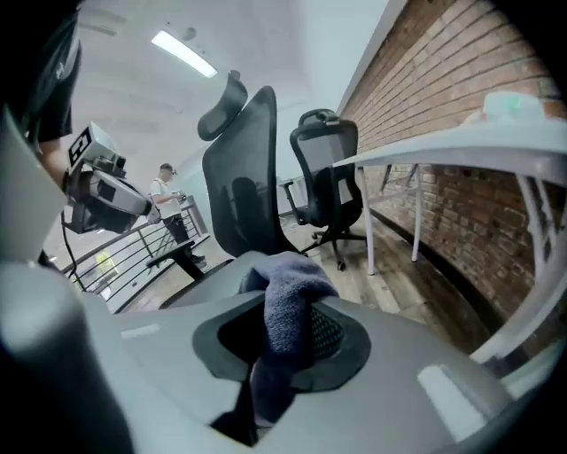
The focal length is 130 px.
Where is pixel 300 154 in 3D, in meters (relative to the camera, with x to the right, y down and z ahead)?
(0.088, -0.417, 0.732)

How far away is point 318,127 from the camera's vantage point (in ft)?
2.168

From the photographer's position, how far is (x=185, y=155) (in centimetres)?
267.9

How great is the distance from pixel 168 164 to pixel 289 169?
2.081 m

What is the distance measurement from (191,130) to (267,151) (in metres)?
3.702

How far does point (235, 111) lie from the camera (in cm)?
40.5

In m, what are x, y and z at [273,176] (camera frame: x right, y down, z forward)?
(-0.030, -0.121, 0.313)

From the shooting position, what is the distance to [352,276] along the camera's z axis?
86.6 cm

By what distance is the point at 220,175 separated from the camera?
0.479 m

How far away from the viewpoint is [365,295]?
0.681 m

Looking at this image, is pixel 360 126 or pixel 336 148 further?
pixel 360 126

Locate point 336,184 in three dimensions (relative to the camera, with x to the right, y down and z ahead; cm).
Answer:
(32.7, -26.5, 82.0)

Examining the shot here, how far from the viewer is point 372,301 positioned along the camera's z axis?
0.629 metres

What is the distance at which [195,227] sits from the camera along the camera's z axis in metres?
3.348

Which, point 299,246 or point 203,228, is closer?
point 299,246

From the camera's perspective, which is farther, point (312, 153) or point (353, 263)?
point (353, 263)

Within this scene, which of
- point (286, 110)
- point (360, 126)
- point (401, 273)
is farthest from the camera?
point (286, 110)

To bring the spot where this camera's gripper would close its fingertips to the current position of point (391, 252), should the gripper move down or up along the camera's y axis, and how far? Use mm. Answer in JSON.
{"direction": "down", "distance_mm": 161}

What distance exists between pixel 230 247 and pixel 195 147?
340.3 centimetres

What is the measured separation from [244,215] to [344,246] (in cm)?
109.9

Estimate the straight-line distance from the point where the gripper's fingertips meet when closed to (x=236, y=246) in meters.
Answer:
0.455

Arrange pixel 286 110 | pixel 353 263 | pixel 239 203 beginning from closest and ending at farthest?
1. pixel 239 203
2. pixel 353 263
3. pixel 286 110

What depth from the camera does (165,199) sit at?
4.637 ft

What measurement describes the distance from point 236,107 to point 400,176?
117.4cm

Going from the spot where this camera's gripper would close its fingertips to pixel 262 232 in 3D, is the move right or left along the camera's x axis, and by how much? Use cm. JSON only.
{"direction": "left", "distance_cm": 5.8}

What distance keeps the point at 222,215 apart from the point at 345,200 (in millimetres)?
741

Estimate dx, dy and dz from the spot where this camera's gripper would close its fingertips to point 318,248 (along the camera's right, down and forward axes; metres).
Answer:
(0.343, 0.185, 1.240)
